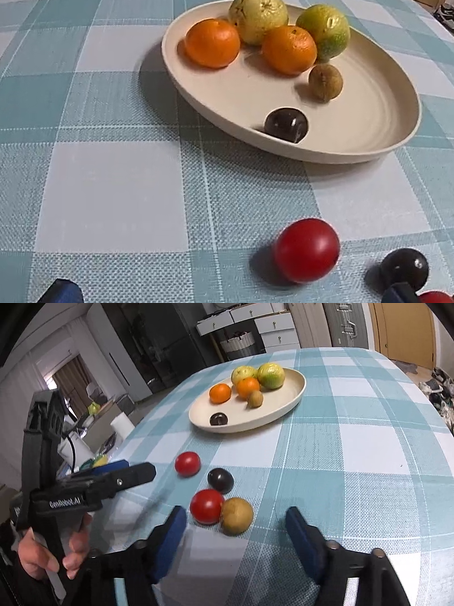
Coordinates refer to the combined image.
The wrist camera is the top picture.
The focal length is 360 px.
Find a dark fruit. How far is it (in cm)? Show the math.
Location: (286, 123)
Edge pixels: (266, 118), (308, 129)
Span in pixels = √((308 - 266)² + (129 - 118)²) = 43 px
Real span ≈ 2.6 cm
Distance from the camera = focal length × real span / span in pixels = 360 × 2.6 / 43 = 21.8 cm
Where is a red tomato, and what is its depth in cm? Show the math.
Location: (307, 249)
Edge pixels: (277, 268), (336, 232)
Span in pixels = √((336 - 277)² + (268 - 232)²) = 69 px
Real span ≈ 3.2 cm
Distance from the camera = focal length × real span / span in pixels = 360 × 3.2 / 69 = 16.7 cm
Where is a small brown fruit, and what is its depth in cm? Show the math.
Location: (326, 82)
Edge pixels: (312, 68), (338, 95)
Span in pixels = √((338 - 312)² + (95 - 68)²) = 37 px
Real span ≈ 2.7 cm
Distance from the camera = focal length × real span / span in pixels = 360 × 2.7 / 37 = 26.3 cm
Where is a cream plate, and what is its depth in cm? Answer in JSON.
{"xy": [381, 118], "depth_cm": 25.8}
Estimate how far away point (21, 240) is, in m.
0.155
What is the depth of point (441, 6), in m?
1.916
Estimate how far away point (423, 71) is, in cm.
34.1
